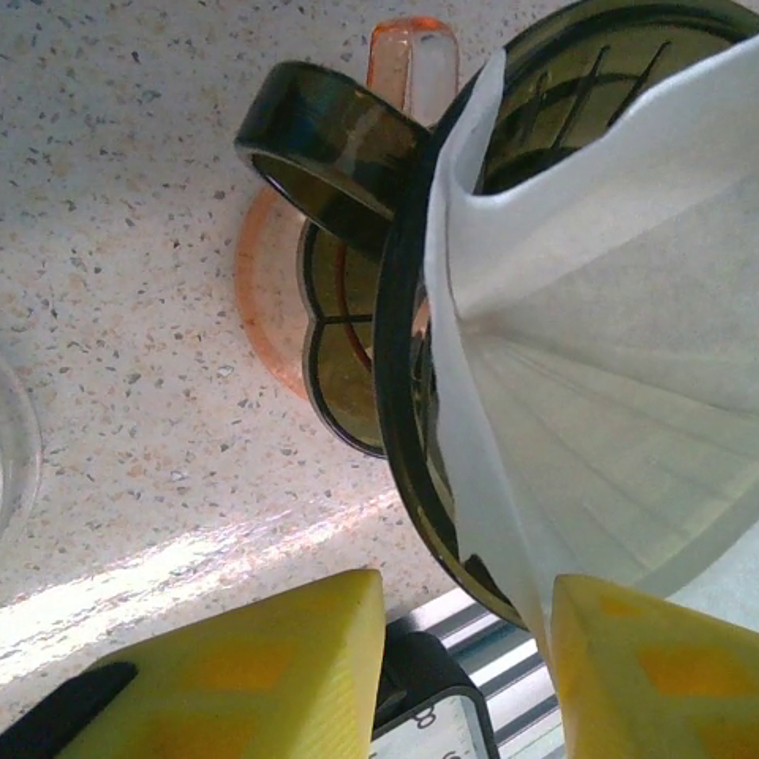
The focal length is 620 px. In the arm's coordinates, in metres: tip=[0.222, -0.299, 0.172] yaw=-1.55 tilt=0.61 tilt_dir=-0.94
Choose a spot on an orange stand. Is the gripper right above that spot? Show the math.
Orange stand: pixel (415, 64)
Where the gripper would land: (258, 418)
Gap right in the picture ≈ 0.034 m
Gap up in the picture ≈ 0.110 m
Picture right, in the arm's axes = (cos(yaw), sin(yaw)) = (cos(-1.55), sin(-1.55)) = (0.021, -1.000)
Picture up, in the arm's axes = (-sin(yaw), cos(yaw)) = (1.000, 0.021)
Move = gap right × picture right + gap up × picture up = 0.034 × (0.021, -1.000) + 0.110 × (1.000, 0.021) = (0.111, -0.032) m
New position = tip + move = (0.222, -0.299) + (0.111, -0.032) = (0.333, -0.331) m
Length of the move = √(0.111² + (-0.032)²) = 0.116 m
Lined up (within 0.02 m)? 0.116 ≥ 0.02, so no
